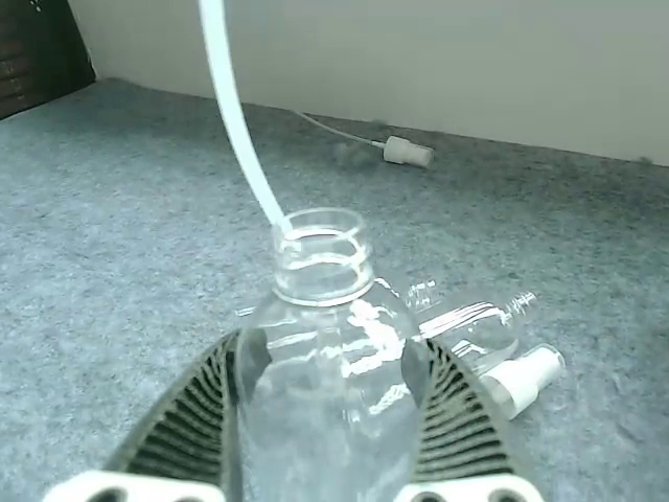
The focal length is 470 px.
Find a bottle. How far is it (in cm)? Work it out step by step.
Position in the image: (332, 368)
Endpoints: (235, 355), (428, 355)
Size in pixels = 428 - 235 = 193 px
Actual size ≈ 4.4 cm
Depth = focal length · actual size / size in pixels = 470 · 4.4 / 193 = 10.7 cm
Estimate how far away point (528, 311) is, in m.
0.277
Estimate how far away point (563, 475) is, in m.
0.202
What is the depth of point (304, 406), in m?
0.102
